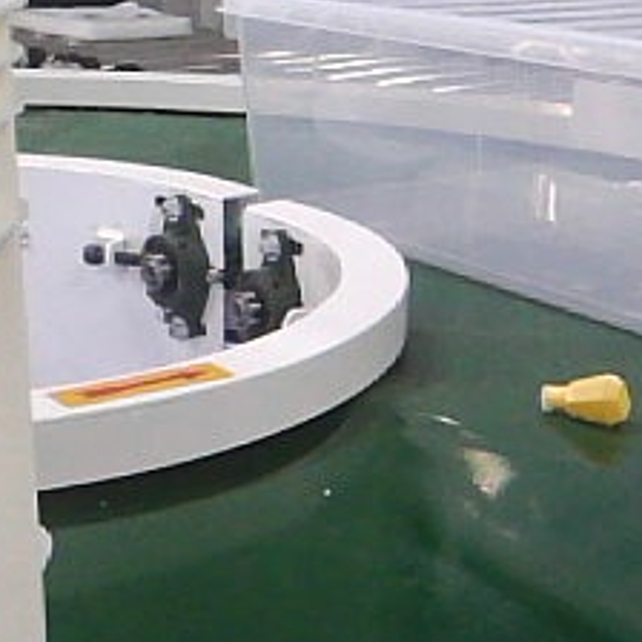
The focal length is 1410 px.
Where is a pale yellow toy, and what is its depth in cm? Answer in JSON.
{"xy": [597, 399], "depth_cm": 70.2}
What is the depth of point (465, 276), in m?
0.961
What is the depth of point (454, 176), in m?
0.955
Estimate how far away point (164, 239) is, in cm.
102.2
